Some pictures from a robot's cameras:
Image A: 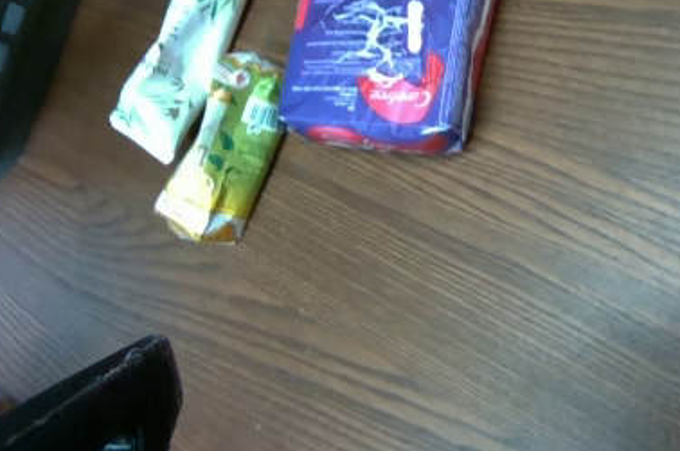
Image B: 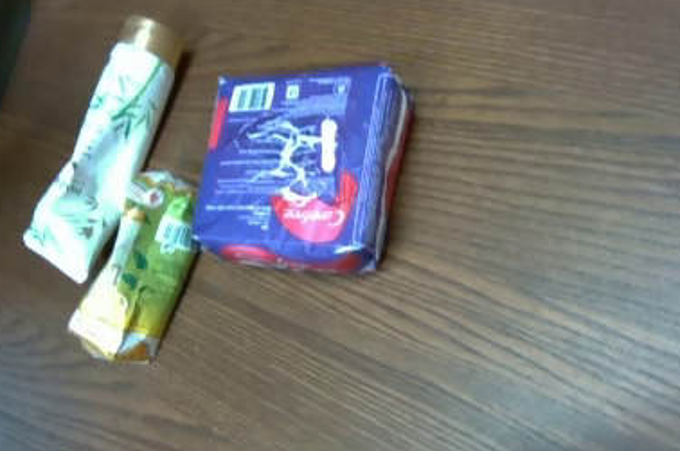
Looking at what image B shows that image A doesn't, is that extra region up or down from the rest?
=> up
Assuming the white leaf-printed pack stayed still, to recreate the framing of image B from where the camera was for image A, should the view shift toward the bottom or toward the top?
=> toward the top
